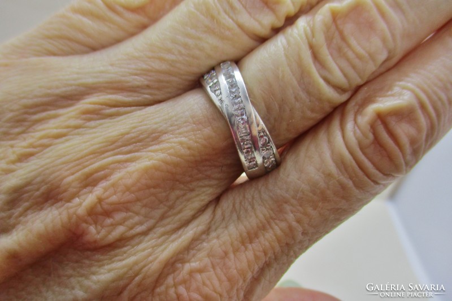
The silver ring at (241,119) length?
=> about 1.9cm
